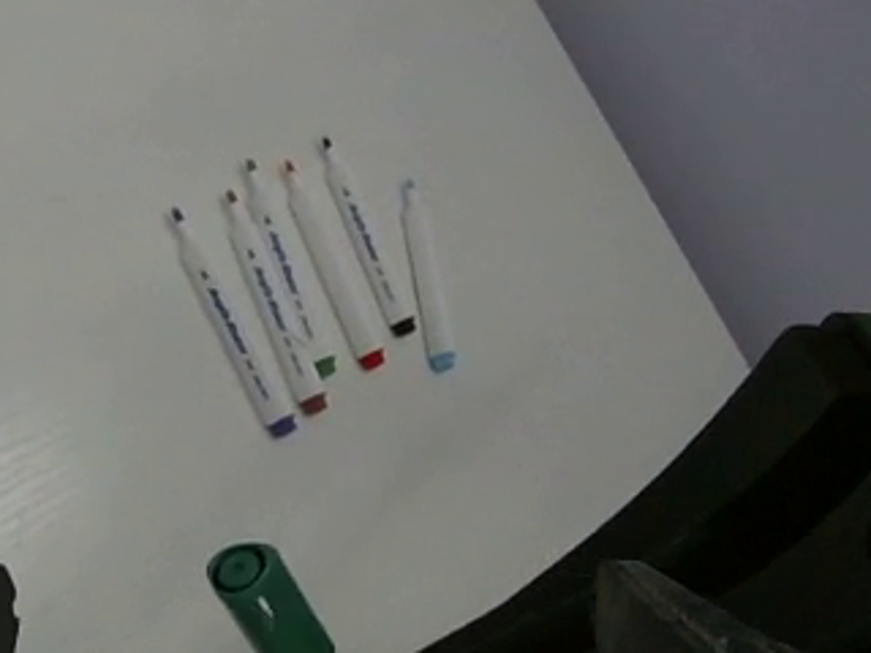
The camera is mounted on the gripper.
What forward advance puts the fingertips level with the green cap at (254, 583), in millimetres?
Approx. 9 millimetres.
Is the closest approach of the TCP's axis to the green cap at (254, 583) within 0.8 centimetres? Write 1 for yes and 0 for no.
0
